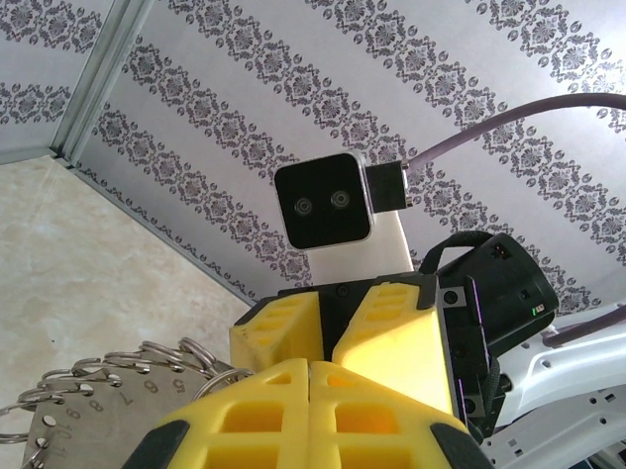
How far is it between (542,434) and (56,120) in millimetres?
841

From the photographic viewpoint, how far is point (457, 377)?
16.8 centimetres

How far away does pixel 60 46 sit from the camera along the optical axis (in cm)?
57.6

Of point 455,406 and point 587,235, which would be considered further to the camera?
point 587,235

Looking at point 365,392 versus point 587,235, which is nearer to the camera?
point 365,392

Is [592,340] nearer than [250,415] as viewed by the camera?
No

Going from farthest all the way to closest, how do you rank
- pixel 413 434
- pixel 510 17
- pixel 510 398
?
pixel 510 17 → pixel 510 398 → pixel 413 434

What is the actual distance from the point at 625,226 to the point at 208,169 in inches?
27.84

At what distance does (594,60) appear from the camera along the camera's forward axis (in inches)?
22.26

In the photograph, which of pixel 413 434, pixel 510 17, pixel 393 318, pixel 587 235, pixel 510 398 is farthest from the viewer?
pixel 587 235

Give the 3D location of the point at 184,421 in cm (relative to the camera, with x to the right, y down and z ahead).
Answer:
(-2.1, 3.1, 6.4)

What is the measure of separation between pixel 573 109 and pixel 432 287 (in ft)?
1.98

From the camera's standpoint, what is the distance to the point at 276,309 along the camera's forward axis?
0.497 ft

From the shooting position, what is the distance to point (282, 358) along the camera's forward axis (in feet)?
0.38

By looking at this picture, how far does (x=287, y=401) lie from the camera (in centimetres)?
7.1

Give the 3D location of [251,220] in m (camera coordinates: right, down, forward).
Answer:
(-0.115, -0.027, 0.724)

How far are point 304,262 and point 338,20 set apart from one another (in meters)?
0.41

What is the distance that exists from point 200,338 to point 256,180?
11.53 inches

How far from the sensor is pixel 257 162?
2.252 feet

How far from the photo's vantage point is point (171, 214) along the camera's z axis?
74.4 centimetres

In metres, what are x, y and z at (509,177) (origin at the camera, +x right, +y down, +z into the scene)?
(0.319, -0.092, 0.635)

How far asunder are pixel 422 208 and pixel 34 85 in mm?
644

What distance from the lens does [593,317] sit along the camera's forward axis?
320mm
